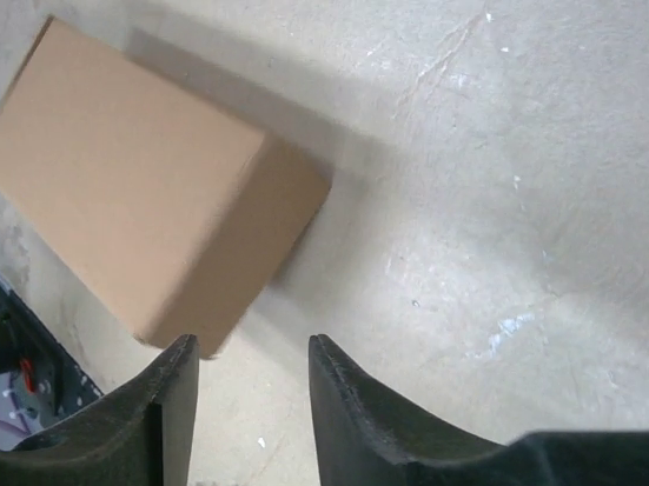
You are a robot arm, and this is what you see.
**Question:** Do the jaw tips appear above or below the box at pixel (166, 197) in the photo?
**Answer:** below

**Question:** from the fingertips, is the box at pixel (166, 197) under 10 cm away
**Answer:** yep

